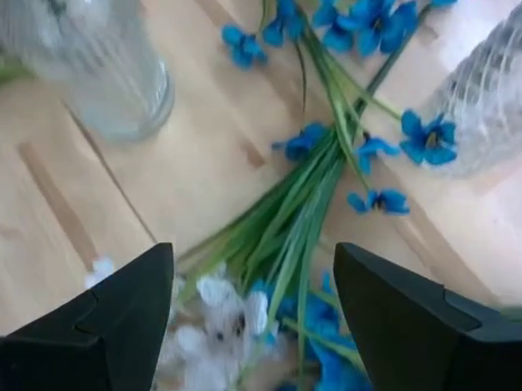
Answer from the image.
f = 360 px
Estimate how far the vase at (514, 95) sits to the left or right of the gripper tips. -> 10.2 cm to the right
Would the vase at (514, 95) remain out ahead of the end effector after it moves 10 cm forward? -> No
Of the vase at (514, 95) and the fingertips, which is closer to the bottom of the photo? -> The fingertips
